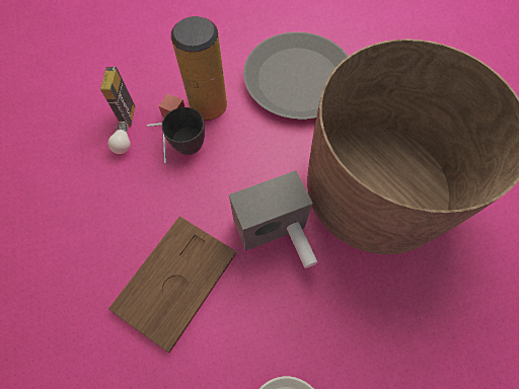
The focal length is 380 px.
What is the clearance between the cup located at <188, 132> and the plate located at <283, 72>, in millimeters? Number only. 83
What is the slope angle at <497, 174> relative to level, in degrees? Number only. 89
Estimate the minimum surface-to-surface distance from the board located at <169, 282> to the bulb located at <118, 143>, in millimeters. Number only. 119
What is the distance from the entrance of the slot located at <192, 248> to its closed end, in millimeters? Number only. 4
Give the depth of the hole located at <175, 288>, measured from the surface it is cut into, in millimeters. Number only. 3
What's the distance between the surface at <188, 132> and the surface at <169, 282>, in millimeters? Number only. 202
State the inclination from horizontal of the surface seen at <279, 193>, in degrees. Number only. 0
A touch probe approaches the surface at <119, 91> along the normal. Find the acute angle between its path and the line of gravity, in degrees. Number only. 90
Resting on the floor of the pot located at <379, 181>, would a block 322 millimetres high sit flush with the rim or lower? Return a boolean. False
